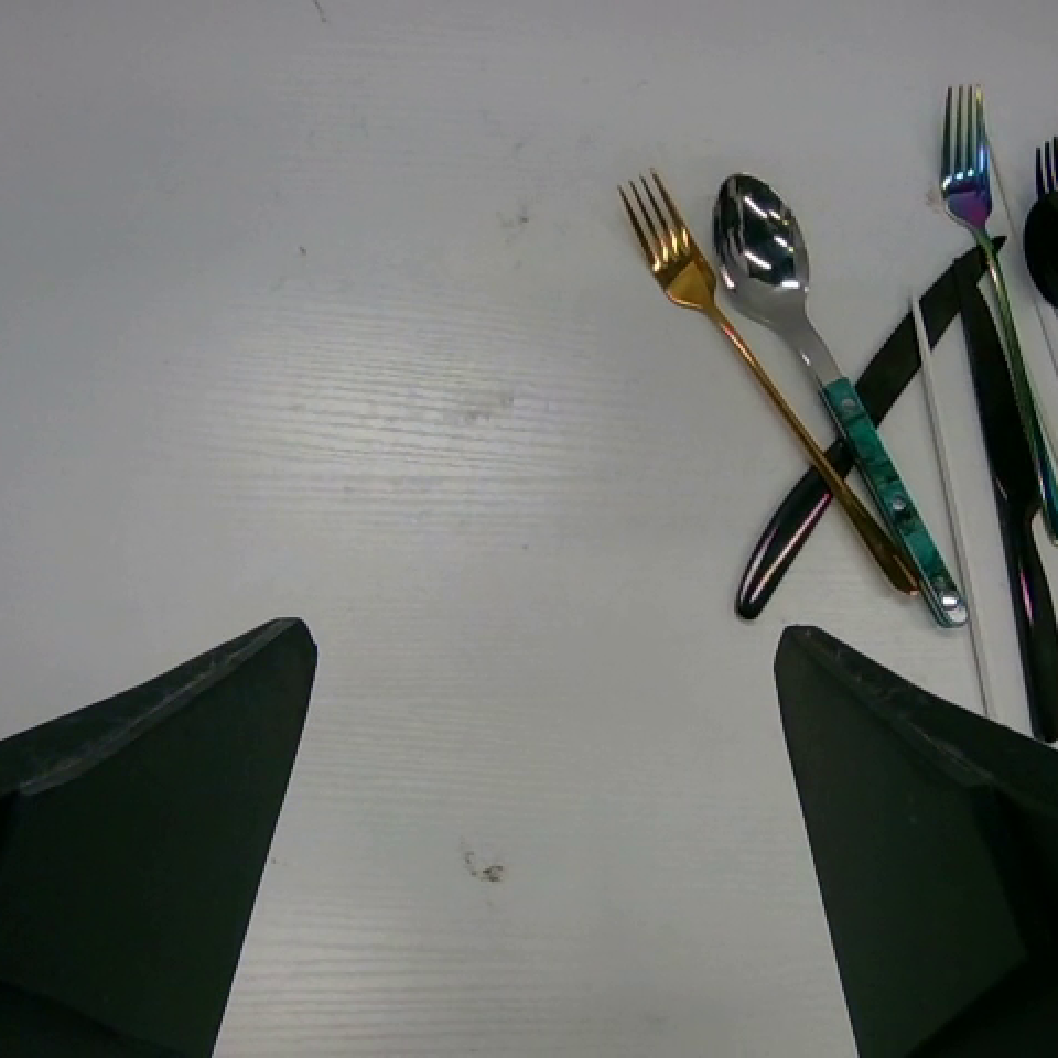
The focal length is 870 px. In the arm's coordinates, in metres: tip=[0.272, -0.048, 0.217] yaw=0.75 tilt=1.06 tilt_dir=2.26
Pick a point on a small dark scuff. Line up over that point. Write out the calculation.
Small dark scuff: at (479, 867)
Spot straight below the gripper: (505, 669)
Offset right in the image ≈ -0.009 m
Offset up in the image ≈ -0.076 m
Image right, in the arm's axes = (cos(yaw), sin(yaw)) = (cos(0.75), sin(0.75)) = (0.732, 0.682)
Image up, in the arm's axes = (-sin(yaw), cos(yaw)) = (-0.682, 0.732)
Move = offset right · image right + offset up · image up = -0.009 · (0.732, 0.682) + (-0.076) · (-0.682, 0.732) = (0.045, -0.062) m
Goal = tip + move = (0.272, -0.048) + (0.045, -0.062) = (0.317, -0.110) m
Distance to move = √(0.045² + (-0.062)²) = 0.077 m
Lined up to begin with (within 0.02 m)? 0.077 ≥ 0.02, so no
